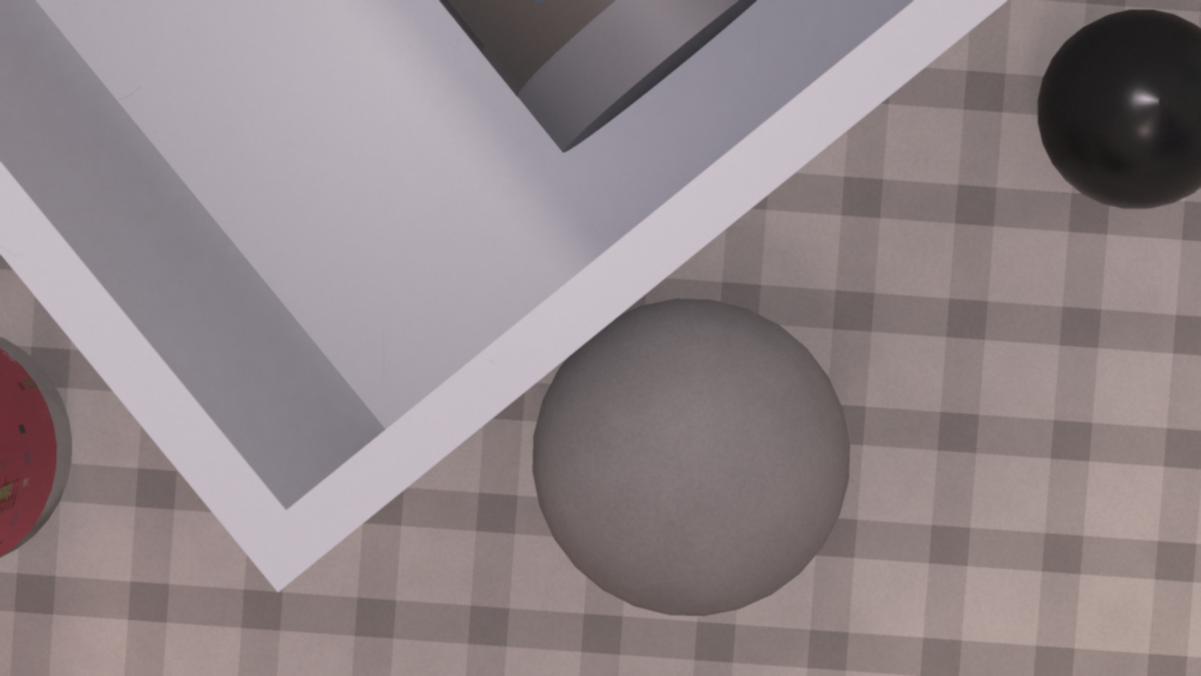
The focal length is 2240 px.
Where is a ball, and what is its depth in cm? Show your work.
Location: (691, 457)
Endpoints: (564, 553), (818, 363)
Size in the image = √((818 - 564)² + (553 - 363)²) = 317 px
Real size ≈ 6.5 cm
Depth = focal length × real size / size in the image = 2240 × 6.5 / 317 = 45.9 cm
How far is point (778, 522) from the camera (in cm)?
44.4
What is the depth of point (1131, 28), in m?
0.467
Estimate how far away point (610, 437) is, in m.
0.442
